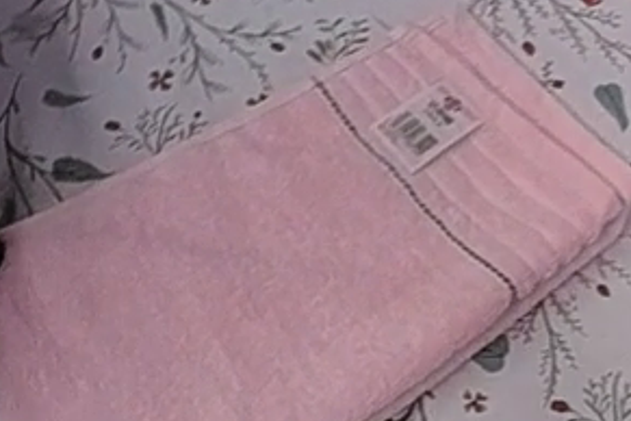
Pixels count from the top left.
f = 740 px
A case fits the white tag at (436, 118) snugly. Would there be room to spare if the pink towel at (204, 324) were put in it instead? no
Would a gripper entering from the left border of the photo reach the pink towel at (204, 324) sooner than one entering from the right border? yes
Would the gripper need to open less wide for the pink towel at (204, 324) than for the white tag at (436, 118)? no
